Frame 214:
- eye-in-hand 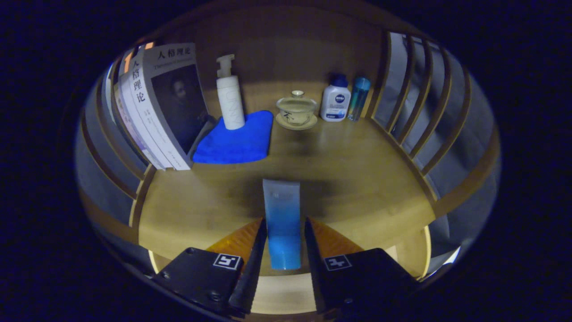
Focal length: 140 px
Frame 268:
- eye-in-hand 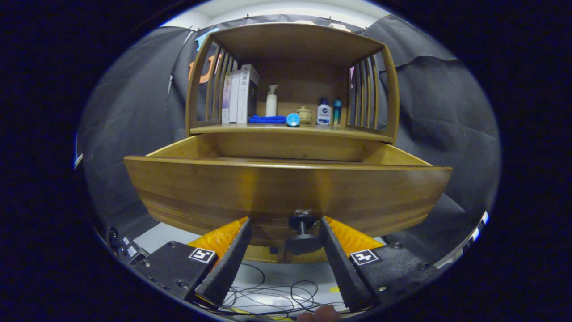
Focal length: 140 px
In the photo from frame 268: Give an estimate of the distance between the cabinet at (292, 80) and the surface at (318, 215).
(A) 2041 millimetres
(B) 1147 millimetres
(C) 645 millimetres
(C) 645 millimetres

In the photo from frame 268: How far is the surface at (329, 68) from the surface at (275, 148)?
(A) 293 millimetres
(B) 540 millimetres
(B) 540 millimetres

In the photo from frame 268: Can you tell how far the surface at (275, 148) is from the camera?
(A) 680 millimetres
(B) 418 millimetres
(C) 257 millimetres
(B) 418 millimetres

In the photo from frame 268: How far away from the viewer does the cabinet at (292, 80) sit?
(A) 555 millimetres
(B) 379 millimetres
(A) 555 millimetres

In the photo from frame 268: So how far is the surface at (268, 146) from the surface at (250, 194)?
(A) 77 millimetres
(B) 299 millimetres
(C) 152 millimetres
(B) 299 millimetres

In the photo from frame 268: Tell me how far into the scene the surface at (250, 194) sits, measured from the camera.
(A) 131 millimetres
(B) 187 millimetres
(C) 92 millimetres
(A) 131 millimetres

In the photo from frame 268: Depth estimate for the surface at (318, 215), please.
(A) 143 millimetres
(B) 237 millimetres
(A) 143 millimetres

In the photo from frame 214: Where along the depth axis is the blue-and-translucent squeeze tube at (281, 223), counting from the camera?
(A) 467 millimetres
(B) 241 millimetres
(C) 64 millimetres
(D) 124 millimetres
(D) 124 millimetres

